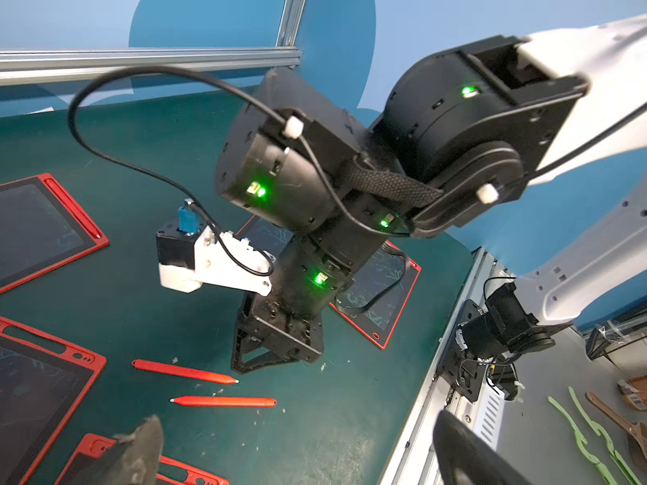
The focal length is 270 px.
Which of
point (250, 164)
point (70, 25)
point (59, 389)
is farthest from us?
point (70, 25)

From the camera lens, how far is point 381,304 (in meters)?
0.465

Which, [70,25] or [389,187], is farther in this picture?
[70,25]

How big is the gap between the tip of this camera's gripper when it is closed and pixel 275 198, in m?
0.104

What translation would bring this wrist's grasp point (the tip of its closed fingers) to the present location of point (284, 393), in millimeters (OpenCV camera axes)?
(-39, 114, 225)

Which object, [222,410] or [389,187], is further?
[222,410]

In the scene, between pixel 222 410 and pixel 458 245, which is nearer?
pixel 222 410

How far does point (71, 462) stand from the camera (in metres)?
0.202

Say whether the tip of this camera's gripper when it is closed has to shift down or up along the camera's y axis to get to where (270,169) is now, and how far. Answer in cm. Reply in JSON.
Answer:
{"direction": "up", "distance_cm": 9.3}

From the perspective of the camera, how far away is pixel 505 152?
0.150 meters

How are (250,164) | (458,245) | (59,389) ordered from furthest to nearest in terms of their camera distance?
1. (458,245)
2. (59,389)
3. (250,164)

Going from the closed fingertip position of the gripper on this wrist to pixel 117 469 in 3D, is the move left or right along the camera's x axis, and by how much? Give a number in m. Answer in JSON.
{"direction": "left", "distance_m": 0.043}

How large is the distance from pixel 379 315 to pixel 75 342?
40.2cm

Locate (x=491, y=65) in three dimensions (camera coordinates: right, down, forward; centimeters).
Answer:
(10.0, -9.9, 18.3)

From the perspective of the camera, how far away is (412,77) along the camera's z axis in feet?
0.583

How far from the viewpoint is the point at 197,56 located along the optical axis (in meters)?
0.551

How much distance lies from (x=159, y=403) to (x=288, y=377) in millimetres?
144

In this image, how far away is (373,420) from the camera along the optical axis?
34.4cm

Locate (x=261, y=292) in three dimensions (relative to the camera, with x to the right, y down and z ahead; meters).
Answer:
(-0.048, 0.036, 0.200)

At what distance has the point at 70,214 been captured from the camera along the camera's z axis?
0.327 meters

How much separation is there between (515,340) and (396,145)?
381mm

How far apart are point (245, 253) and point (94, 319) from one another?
220mm

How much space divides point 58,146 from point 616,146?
2.044 ft

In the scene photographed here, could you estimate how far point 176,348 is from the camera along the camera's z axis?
0.292 m

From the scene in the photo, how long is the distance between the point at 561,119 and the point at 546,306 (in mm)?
305

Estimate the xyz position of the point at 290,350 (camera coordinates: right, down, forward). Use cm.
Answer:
(-2.6, 7.7, 19.9)

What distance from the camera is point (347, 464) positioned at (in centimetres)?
30.0
